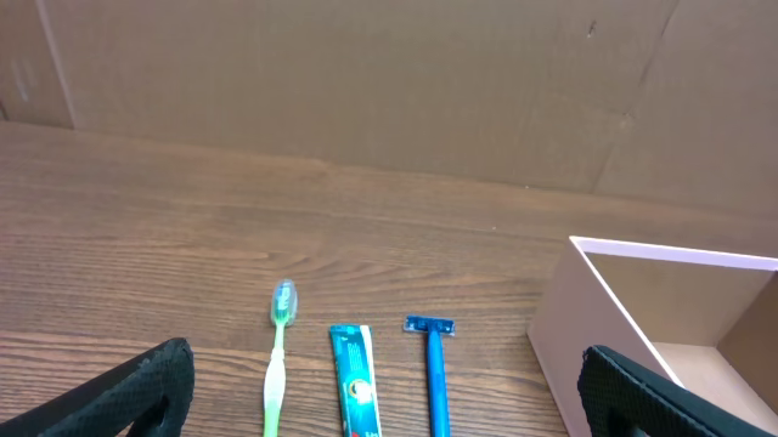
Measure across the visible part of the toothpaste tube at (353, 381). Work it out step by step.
Real span ≈ 2.4 cm
Opposite edges: (338, 383), (373, 379)
Apparent span = √((373 - 338)² + (383 - 379)²) = 35 px
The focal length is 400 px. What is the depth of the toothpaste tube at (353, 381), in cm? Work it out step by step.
Depth = focal length × real span / apparent span = 400 × 2.4 / 35 = 27.4 cm
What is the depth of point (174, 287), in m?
0.335
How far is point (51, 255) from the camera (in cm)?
34.7
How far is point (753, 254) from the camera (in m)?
0.540
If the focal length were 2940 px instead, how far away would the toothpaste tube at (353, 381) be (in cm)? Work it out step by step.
Depth = focal length × real span / apparent span = 2940 × 2.4 / 35 = 201.6 cm
